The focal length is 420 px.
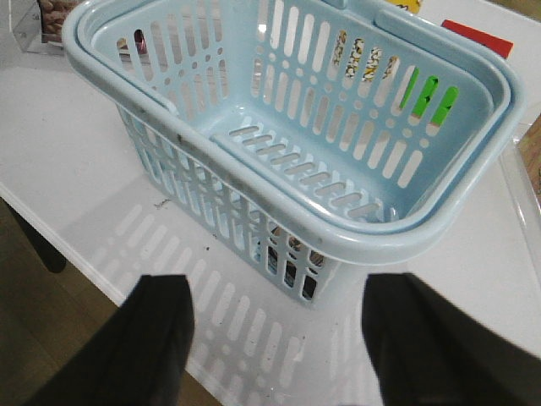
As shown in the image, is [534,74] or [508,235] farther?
[534,74]

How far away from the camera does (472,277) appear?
42.3 cm

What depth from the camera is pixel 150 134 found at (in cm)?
35.2

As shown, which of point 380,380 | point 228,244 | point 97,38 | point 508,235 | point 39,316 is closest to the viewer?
point 380,380

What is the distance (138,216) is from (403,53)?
0.990ft

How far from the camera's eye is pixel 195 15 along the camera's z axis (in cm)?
40.3

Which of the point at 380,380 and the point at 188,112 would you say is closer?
the point at 380,380

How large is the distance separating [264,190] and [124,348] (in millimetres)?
158

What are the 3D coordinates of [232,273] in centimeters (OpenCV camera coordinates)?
(-3.5, 7.9, 40.7)

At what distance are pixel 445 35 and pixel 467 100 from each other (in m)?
0.06

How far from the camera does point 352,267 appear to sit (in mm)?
293

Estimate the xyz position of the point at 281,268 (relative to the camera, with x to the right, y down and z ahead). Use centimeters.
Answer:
(1.2, 6.3, 35.0)

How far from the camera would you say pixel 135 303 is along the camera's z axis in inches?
3.86

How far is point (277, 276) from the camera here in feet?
1.21

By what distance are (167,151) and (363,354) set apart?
0.24 meters

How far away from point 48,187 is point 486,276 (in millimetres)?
467

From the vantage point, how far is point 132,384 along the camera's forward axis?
2.89 inches

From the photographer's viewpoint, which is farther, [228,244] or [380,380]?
[228,244]

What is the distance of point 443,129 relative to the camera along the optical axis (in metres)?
0.37

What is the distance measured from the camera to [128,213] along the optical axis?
1.443 feet

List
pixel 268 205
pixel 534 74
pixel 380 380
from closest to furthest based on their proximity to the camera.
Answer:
1. pixel 380 380
2. pixel 268 205
3. pixel 534 74

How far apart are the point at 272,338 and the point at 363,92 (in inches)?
9.88

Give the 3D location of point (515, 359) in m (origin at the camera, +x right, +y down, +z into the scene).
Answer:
(0.043, 0.029, 0.073)
